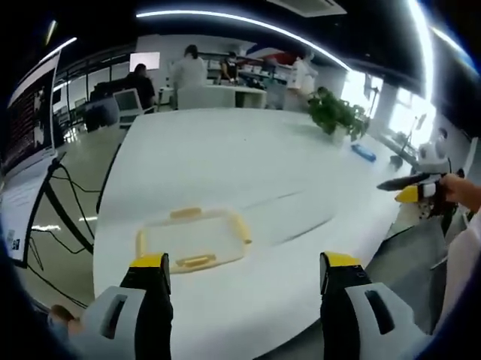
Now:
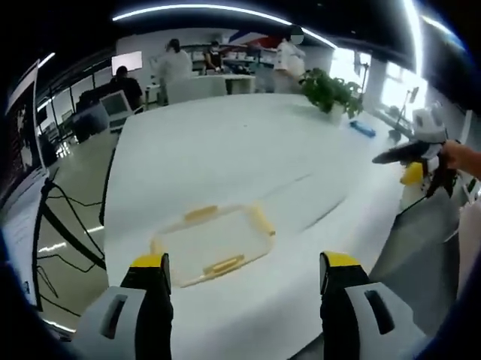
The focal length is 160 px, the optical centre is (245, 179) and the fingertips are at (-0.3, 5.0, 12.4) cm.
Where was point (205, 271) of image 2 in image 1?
[178, 264]
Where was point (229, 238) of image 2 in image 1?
[207, 240]
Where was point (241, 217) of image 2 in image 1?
[221, 223]
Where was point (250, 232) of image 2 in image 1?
[228, 237]
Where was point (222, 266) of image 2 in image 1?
[193, 262]
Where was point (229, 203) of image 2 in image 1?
[212, 208]
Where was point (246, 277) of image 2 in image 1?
[216, 277]
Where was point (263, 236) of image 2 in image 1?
[239, 243]
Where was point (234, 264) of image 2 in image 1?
[206, 262]
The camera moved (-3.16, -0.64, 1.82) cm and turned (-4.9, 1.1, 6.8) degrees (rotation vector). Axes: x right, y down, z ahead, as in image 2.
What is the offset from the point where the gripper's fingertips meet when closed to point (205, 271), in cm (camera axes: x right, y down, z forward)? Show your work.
Match in image 1: (178, 264)
Lens distortion: too large to triangulate
Depth ≈ 18.1 cm
Right of the camera ≈ -5.3 cm
Down from the camera ≈ 12.2 cm
From the fingertips = (right, down, depth) − fingertips = (-5.3, 12.2, 18.1) − (-0.3, 5.0, 12.4) = (-5.0, 7.2, 5.7) cm
Between the fingers? no
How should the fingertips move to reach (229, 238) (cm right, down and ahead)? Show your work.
Match in image 1: (207, 240)
Lens distortion: small
Without the rotation = (207, 240) rotated by (4.9, -1.1, -6.8) degrees = (211, 229)
Disparity in x = 211 − 229 = -18 px
Pixels from centre = 211 − 245 = -34 px
Depth = (focal length × move right − pixels from centre × move ahead) ÷ disparity = (160 × (-3.16) − (-34) × 1.82) ÷ (-18) = (-505.6 − (-61.88)) ÷ (-18) = -443.72 ÷ (-18) = 24.7 cm
Right of the camera ≈ -2.6 cm
Down from the camera ≈ 9.7 cm
From the fingertips = (right, down, depth) − fingertips = (-2.6, 9.7, 24.7) − (-0.3, 5.0, 12.4) = (-2.3, 4.7, 12.3) cm
Between the fingers? no
